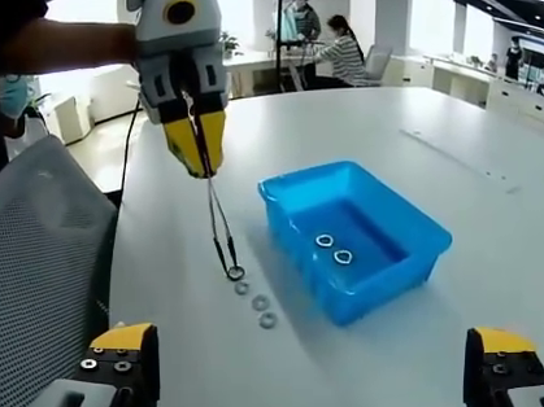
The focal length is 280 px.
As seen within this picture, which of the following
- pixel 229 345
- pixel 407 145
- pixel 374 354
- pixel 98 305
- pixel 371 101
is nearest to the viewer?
pixel 374 354

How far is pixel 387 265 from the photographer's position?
0.803 feet

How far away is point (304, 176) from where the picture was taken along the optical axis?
12.07 inches

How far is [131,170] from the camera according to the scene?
0.478 m

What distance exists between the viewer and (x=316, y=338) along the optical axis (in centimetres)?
19.2

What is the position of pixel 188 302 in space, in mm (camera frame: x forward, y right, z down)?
(231, -78, 89)

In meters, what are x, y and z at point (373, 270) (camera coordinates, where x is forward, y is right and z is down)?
(0.241, 0.094, 0.064)

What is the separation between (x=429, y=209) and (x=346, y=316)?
0.209 meters

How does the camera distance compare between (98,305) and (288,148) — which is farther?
(288,148)

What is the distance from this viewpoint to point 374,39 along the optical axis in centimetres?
348.2

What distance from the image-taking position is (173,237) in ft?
1.012

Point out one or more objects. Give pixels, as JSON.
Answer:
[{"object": "mesh office chair", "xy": [3, 268]}]

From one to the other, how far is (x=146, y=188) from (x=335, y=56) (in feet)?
7.276

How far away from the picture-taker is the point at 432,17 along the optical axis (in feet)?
11.823

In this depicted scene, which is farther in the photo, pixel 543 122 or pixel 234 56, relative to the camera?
pixel 234 56

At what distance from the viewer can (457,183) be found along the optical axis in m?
0.361

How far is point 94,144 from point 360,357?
3947 millimetres

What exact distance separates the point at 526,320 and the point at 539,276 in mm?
77
